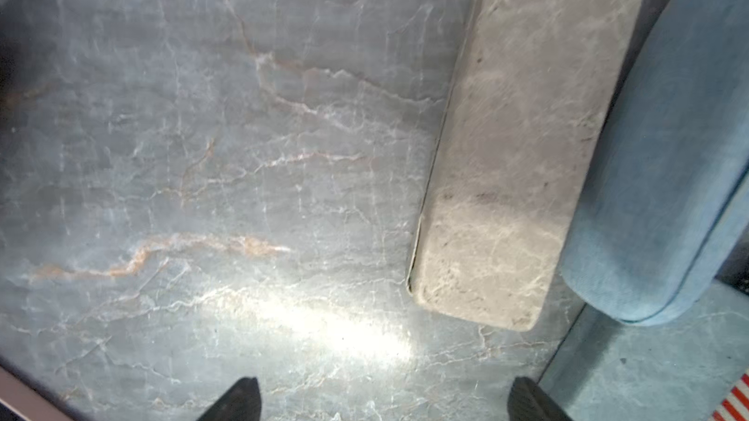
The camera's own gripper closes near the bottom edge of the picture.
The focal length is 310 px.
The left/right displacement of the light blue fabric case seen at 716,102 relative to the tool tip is 13 centimeters to the right.
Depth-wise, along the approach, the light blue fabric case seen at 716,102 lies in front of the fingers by 7 centimeters.
